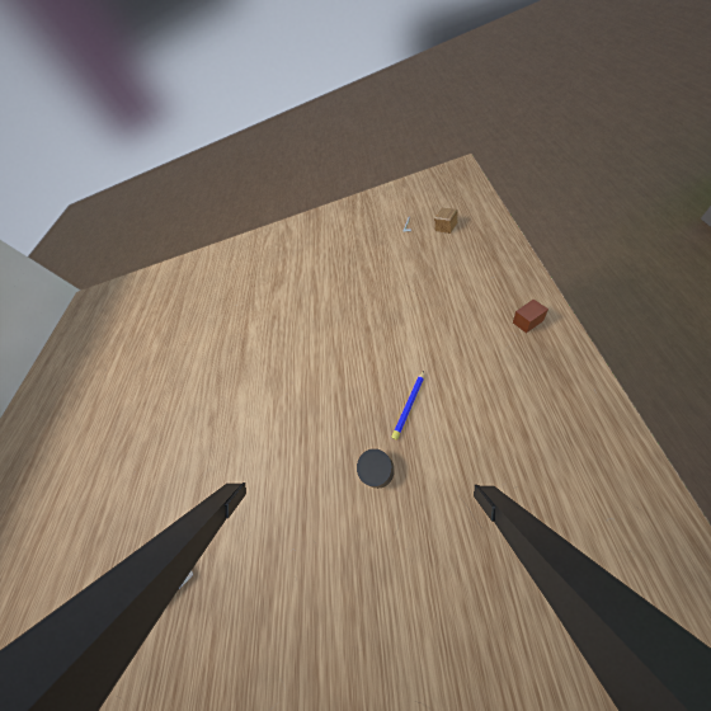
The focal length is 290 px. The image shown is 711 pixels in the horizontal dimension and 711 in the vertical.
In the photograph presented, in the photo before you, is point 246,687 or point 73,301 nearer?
point 246,687

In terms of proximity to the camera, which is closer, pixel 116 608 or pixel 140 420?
pixel 116 608

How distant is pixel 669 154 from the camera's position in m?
1.54

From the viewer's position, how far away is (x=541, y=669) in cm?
23.4

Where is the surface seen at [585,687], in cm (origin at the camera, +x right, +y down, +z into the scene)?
(17.8, 25.7, 22.3)

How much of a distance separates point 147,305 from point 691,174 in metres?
2.42

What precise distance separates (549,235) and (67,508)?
2.00 meters

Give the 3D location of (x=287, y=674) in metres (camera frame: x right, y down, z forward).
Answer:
(-0.065, 0.307, 0.278)

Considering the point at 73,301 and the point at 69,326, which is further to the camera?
the point at 73,301

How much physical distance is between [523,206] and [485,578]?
1.94m

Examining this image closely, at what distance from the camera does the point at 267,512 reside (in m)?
0.36

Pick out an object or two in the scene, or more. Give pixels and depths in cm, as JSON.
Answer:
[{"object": "cube", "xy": [446, 220], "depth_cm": 49.1}, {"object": "block", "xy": [530, 315], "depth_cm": 36.2}, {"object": "cap", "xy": [375, 469], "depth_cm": 33.0}, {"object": "pencil", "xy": [408, 406], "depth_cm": 36.7}]

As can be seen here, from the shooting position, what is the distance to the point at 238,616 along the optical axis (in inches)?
12.35

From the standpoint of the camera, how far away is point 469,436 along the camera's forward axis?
337 mm

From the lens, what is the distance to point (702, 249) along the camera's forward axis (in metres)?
1.23

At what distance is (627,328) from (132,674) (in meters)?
1.65

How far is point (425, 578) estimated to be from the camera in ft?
0.93

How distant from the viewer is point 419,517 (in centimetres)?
31.1
